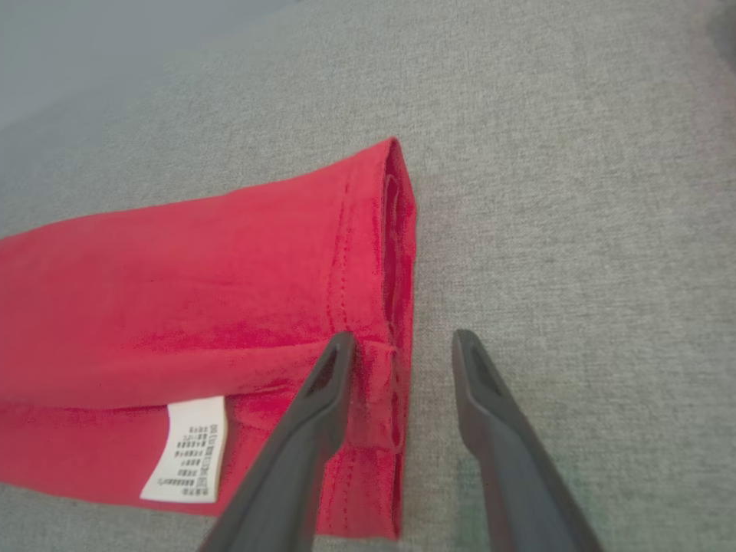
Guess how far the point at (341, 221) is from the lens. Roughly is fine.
12 cm
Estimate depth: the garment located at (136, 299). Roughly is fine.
15 cm
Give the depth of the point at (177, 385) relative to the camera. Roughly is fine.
13 cm
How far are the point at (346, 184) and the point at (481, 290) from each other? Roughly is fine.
6 cm
